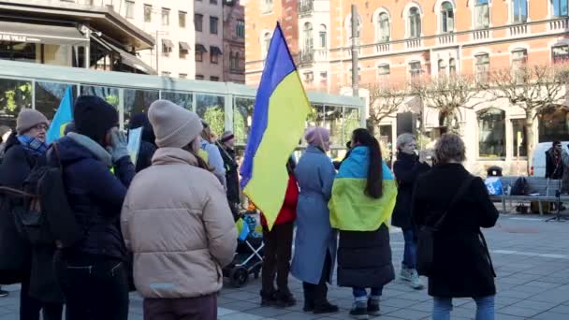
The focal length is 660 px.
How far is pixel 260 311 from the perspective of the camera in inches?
277

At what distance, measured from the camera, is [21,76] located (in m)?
13.8

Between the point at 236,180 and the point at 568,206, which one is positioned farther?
the point at 568,206

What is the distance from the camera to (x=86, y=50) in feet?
64.5

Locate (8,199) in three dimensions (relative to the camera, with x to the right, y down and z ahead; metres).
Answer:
(-2.12, 0.31, 5.09)

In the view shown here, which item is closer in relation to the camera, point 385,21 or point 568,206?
point 568,206

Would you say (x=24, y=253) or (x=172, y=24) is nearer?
(x=24, y=253)

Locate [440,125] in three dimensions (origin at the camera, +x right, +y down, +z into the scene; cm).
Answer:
(1076, -236, 4556)

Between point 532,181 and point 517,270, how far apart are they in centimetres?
966

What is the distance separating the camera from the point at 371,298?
678 cm

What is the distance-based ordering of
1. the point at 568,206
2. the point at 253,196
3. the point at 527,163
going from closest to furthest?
the point at 253,196
the point at 568,206
the point at 527,163

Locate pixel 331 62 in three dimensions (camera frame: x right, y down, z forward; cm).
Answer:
(371, -767, 5175)

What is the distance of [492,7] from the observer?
143ft

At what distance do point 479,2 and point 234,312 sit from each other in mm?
41541

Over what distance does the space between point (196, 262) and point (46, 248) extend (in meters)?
1.69

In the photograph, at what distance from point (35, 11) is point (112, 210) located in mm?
17129

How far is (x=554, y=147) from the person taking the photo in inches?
714

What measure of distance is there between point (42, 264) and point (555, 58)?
41.1m

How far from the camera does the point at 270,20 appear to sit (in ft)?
186

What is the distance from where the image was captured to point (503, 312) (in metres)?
6.72

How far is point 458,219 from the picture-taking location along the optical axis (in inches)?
196

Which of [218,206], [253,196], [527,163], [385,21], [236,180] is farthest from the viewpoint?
[385,21]

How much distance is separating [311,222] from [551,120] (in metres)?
37.7
